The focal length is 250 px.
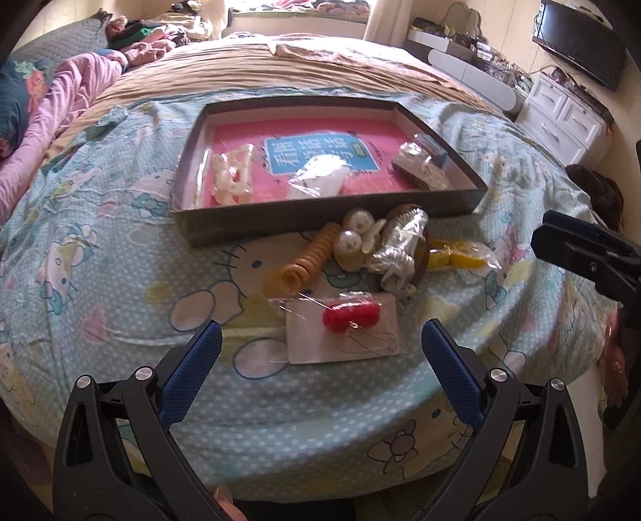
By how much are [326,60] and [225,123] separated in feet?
1.740

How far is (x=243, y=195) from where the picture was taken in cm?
17.9

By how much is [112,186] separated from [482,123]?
759 millimetres

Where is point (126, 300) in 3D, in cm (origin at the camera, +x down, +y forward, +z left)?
(3.3, 14.0, 14.5)

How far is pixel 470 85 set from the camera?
4.149 ft

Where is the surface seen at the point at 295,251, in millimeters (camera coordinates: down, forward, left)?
(-3, 184, 18)

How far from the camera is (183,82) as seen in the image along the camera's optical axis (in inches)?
17.84

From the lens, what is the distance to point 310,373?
134 mm

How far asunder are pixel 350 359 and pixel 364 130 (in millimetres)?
305

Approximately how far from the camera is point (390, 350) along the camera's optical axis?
0.465 ft

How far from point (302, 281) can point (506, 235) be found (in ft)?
0.736

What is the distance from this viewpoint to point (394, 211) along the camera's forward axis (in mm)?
191

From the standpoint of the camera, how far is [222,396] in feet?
0.396

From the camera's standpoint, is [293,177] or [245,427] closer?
[245,427]

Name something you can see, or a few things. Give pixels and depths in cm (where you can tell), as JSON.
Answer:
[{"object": "white card", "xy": [310, 344], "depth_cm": 13.8}, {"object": "cartoon-cat bedsheet", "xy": [100, 248]}, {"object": "blue title panel", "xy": [278, 158], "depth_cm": 24.9}, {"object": "shallow dark box", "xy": [320, 219], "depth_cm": 18.6}]

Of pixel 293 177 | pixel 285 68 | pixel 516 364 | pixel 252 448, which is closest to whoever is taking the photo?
pixel 252 448

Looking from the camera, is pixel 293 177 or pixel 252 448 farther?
pixel 293 177

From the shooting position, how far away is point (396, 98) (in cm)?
43.2
